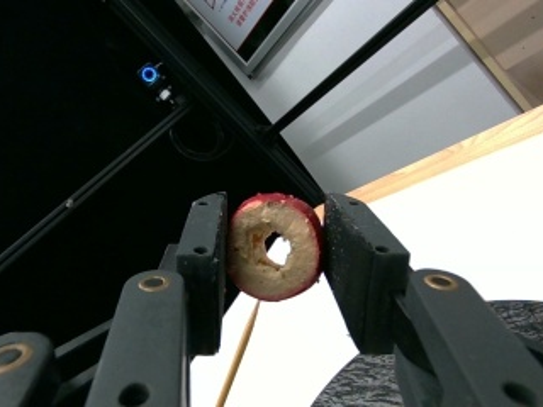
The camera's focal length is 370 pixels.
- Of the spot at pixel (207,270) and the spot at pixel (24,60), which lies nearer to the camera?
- Of the spot at pixel (207,270) and the spot at pixel (24,60), the camera is closer to the spot at pixel (207,270).
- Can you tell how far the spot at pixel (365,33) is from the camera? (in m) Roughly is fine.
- The spot at pixel (365,33) lies at roughly 1.4 m from the camera.
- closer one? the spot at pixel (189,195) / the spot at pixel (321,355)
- Between the spot at pixel (189,195) and the spot at pixel (321,355), the one closer to the camera is the spot at pixel (321,355).
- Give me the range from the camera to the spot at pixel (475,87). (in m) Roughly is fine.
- The camera sees the spot at pixel (475,87) at a depth of 1.3 m.
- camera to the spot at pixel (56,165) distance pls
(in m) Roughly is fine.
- From the look of it, the spot at pixel (56,165) is 1.2 m from the camera.
